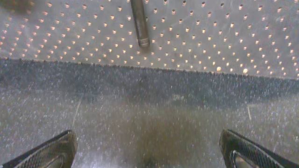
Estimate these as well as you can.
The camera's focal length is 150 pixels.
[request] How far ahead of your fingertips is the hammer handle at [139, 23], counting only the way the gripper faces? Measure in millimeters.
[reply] 171
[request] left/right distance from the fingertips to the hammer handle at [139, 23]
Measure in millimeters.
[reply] left by 17
